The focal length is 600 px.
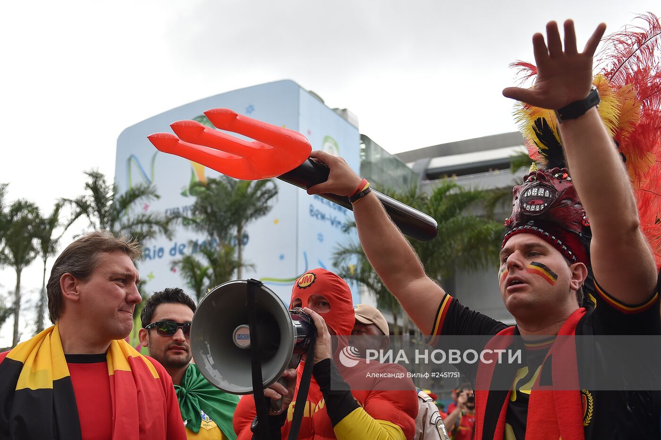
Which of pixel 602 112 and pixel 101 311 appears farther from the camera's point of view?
pixel 101 311

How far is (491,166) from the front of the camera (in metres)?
30.5

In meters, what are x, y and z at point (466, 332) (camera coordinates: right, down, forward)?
(0.52, 0.43, 2.29)

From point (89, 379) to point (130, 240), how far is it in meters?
0.76

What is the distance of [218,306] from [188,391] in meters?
1.65

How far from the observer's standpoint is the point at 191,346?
6.33ft

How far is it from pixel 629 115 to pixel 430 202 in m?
14.3

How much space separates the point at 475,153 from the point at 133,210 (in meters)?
17.2

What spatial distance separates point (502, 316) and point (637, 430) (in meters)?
25.5

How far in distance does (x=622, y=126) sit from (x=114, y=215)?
15.9m

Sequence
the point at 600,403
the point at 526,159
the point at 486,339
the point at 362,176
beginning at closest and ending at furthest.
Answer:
the point at 600,403
the point at 486,339
the point at 526,159
the point at 362,176

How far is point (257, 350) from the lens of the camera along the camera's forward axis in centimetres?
180

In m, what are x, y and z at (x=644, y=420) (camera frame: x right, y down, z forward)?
(0.90, 0.57, 1.73)

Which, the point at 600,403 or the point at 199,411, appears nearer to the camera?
the point at 600,403

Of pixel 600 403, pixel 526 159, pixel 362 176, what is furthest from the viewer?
pixel 362 176

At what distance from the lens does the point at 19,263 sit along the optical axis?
16.9 metres

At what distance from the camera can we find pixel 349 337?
9.34 feet

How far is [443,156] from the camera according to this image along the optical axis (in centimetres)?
3344

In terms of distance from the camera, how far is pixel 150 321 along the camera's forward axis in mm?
3602

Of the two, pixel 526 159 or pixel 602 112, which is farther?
pixel 526 159

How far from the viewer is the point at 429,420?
3.46 m

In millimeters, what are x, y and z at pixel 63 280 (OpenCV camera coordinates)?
(-1117, 252, 2531)

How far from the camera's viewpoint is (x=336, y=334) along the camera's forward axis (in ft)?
8.92
